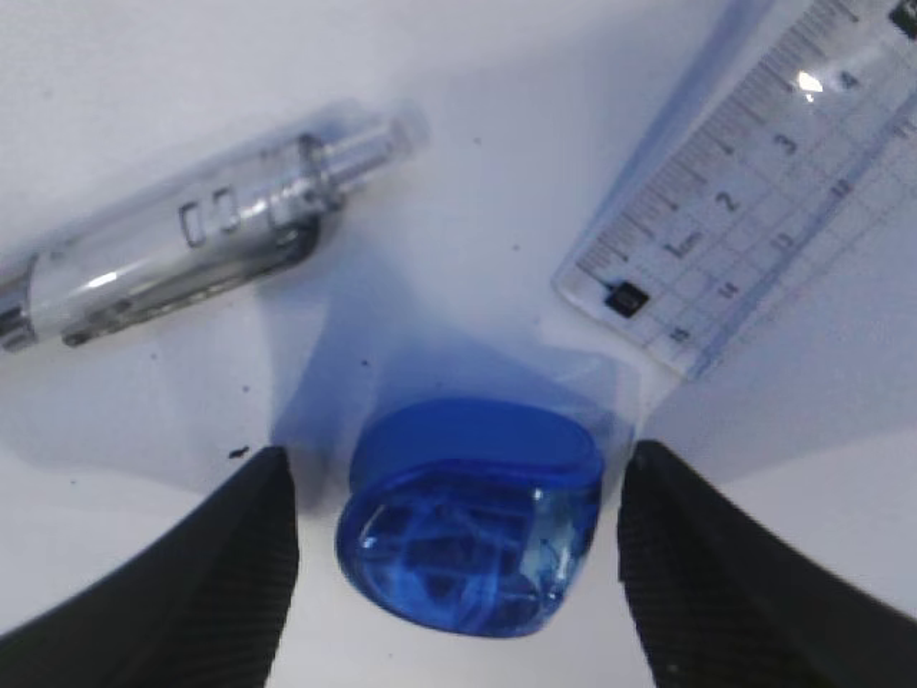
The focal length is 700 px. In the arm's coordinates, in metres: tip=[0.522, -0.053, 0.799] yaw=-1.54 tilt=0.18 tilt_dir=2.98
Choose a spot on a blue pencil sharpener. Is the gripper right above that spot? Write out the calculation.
Blue pencil sharpener: pixel (466, 532)
Spot straight below the gripper: (454, 464)
Error right in the image ≈ 0.002 m
Error up in the image ≈ 0.003 m
Image right, in the arm's axes = (cos(yaw), sin(yaw)) = (cos(-1.54), sin(-1.54)) = (0.031, -1.000)
Image up, in the arm's axes = (-sin(yaw), cos(yaw)) = (1.000, 0.031)
Move = error right · image right + error up · image up = 0.002 · (0.031, -1.000) + 0.003 · (1.000, 0.031) = (0.003, -0.002) m
Goal = tip + move = (0.522, -0.053) + (0.003, -0.002) = (0.525, -0.055) m
Distance to move = √(0.003² + (-0.002)²) = 0.004 m
Lined up (within 0.02 m)? 0.004 < 0.02, so yes
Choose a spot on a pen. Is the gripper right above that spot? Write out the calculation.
Pen: pixel (202, 251)
Spot straight below the gripper: (454, 464)
Error right in the image ≈ -0.034 m
Error up in the image ≈ 0.043 m
Image right, in the arm's axes = (cos(yaw), sin(yaw)) = (cos(-1.54), sin(-1.54)) = (0.031, -1.000)
Image up, in the arm's axes = (-sin(yaw), cos(yaw)) = (1.000, 0.031)
Move = error right · image right + error up · image up = -0.034 · (0.031, -1.000) + 0.043 · (1.000, 0.031) = (0.042, 0.035) m
Goal = tip + move = (0.522, -0.053) + (0.042, 0.035) = (0.564, -0.018) m
Distance to move = √(0.042² + 0.035²) = 0.055 m
Lined up (within 0.02 m)? 0.055 ≥ 0.02, so no
